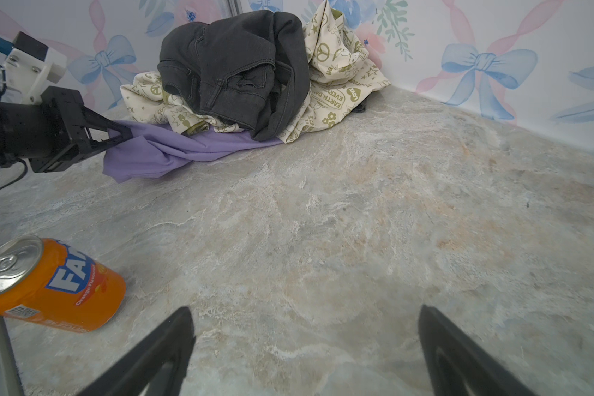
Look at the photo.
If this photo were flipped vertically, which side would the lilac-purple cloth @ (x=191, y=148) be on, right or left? left
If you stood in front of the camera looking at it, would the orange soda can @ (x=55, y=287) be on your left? no
